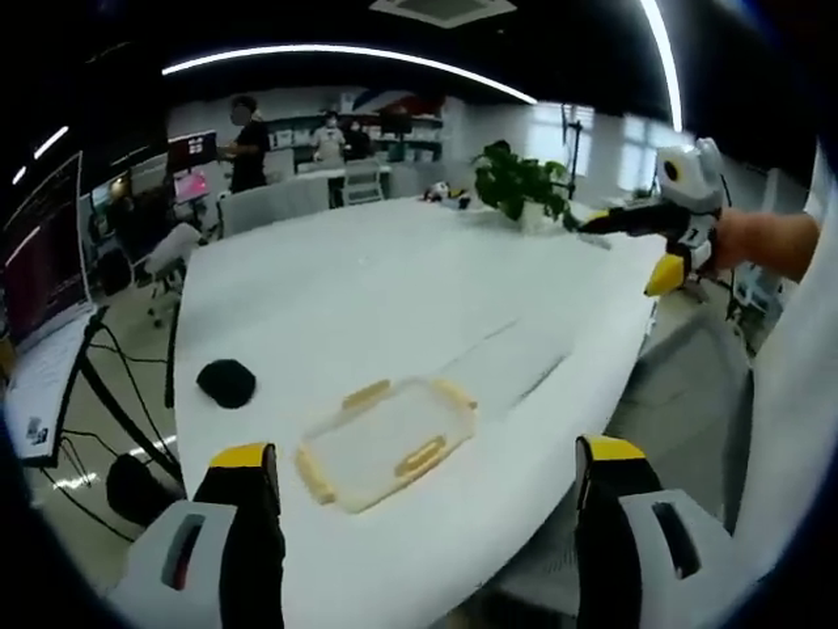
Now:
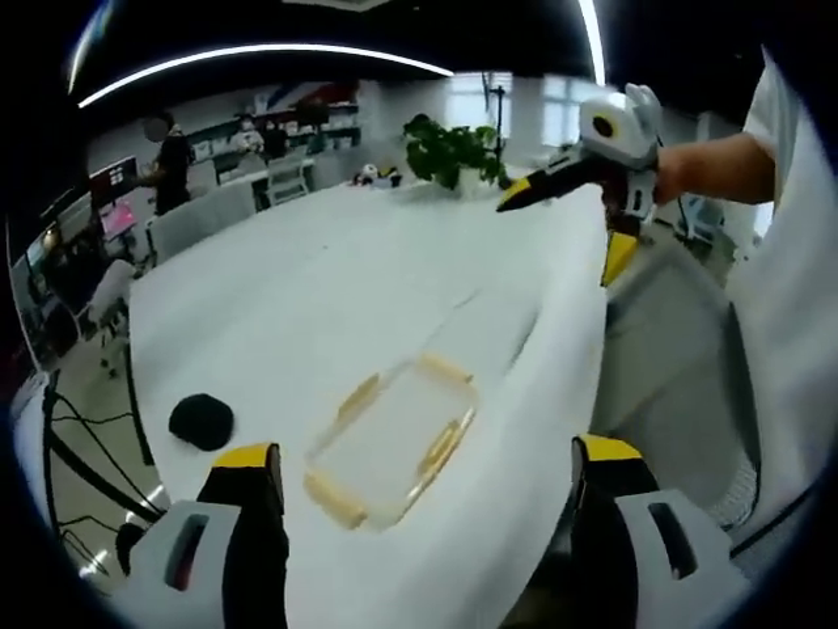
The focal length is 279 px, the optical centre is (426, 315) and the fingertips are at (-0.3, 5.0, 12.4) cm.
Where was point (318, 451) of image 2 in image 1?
[316, 434]
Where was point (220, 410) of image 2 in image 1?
[245, 377]
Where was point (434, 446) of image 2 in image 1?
[414, 454]
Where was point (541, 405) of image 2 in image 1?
[536, 443]
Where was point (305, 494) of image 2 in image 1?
[294, 466]
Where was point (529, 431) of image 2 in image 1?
[515, 465]
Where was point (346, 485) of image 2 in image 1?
[328, 468]
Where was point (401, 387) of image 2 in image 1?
[407, 399]
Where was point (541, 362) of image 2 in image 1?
[552, 402]
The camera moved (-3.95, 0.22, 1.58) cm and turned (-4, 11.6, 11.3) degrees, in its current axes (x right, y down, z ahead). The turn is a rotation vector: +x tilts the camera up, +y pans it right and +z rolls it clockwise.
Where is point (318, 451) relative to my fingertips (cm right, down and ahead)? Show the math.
In image 1: (316, 434)
Lens distortion: too large to triangulate
Depth by eye ≈ 23.7 cm
Right of the camera ≈ -10.6 cm
Down from the camera ≈ 13.4 cm
Offset = (right, down, depth) - fingertips = (-10.6, 13.4, 23.7) - (-0.3, 5.0, 12.4) = (-10.3, 8.4, 11.3) cm
If I closed now, would that point be between the fingertips? no
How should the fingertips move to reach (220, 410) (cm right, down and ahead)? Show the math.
In image 1: (245, 377)
Lens distortion: too large to triangulate
Depth by eye ≈ 23.6 cm
Right of the camera ≈ -23.1 cm
Down from the camera ≈ 10.7 cm
Offset = (right, down, depth) - fingertips = (-23.1, 10.7, 23.6) - (-0.3, 5.0, 12.4) = (-22.8, 5.7, 11.2) cm
If I closed now, would that point be between the fingertips? no
